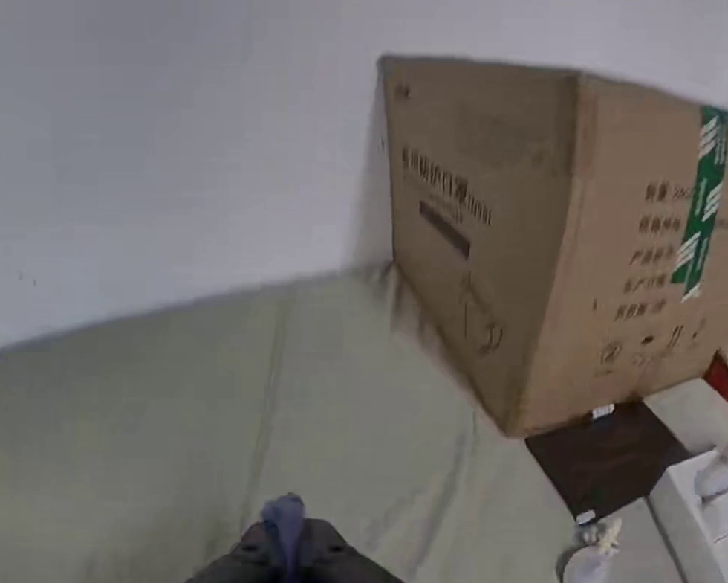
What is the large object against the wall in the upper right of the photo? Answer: It is a cardboard box.
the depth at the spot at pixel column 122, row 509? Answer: Around 48.2 centimeters.
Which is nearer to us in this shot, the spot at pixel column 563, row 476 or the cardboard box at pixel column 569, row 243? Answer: The cardboard box at pixel column 569, row 243.
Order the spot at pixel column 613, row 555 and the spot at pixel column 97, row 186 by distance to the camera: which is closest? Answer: The spot at pixel column 613, row 555.
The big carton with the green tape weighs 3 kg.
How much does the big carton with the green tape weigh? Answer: It weighs 3 kg.
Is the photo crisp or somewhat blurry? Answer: The photo is somewhat blurry.
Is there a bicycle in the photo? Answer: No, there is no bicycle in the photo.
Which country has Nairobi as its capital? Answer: Nairobi is the capital of Kenya.
